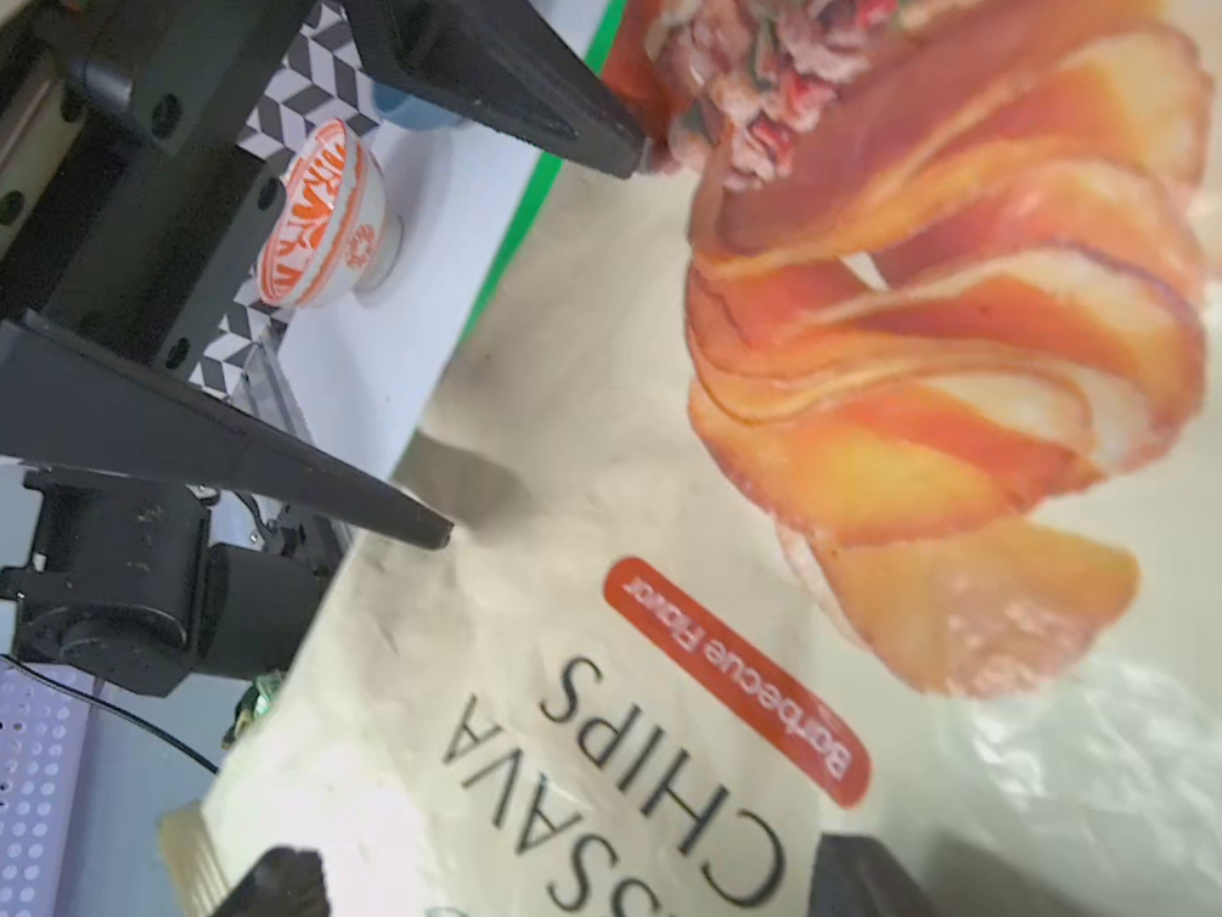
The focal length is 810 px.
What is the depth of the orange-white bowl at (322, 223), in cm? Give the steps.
True span ≈ 9.2 cm
Edges: (311, 305), (364, 144)
Apparent span = √((364 - 311)² + (305 - 144)²) = 169 px
Distance = focal length · true span / apparent span = 810 · 9.2 / 169 = 44.1 cm
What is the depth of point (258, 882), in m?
0.08
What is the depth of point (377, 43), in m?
0.17
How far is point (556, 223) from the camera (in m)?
0.17
